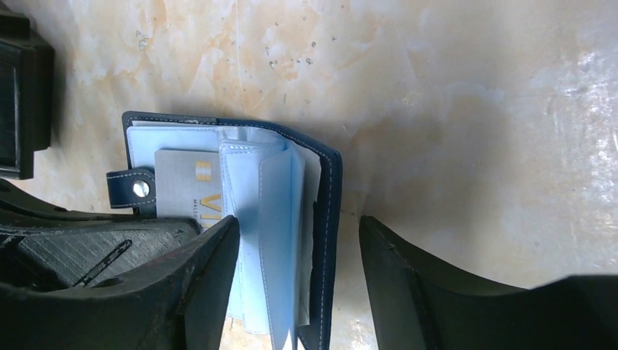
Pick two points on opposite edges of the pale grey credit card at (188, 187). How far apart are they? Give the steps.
Physical span ~ 3.7 cm
Endpoints: (187, 151), (189, 217)
Apparent span = sqrt((189 - 187)**2 + (217 - 151)**2) = 66 px
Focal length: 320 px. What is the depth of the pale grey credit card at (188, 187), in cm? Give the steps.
Distance from the camera = focal length * physical span / apparent span = 320 * 3.7 / 66 = 17.9 cm
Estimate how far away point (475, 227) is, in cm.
13.0
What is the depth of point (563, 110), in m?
0.106
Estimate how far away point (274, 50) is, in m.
0.155
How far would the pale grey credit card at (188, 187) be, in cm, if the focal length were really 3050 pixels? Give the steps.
Distance from the camera = focal length * physical span / apparent span = 3050 * 3.7 / 66 = 171.0 cm
